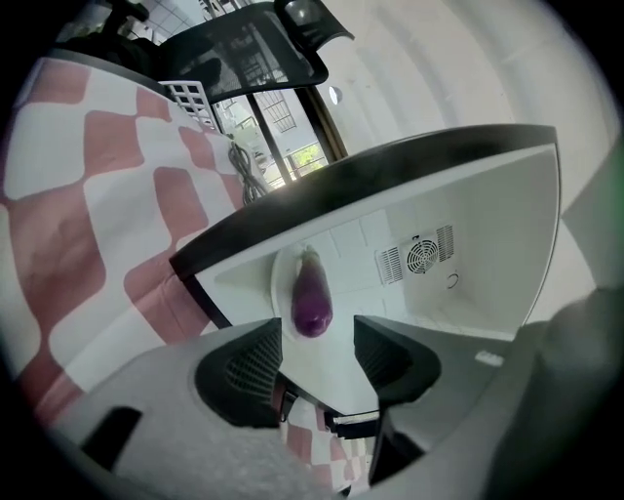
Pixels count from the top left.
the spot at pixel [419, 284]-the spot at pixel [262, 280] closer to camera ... the spot at pixel [262, 280]
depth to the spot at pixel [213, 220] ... 181 mm
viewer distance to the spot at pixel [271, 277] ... 153 mm
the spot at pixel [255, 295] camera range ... 132 mm
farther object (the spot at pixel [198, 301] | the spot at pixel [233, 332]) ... the spot at pixel [198, 301]
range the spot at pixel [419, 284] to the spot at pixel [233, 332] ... 422 mm
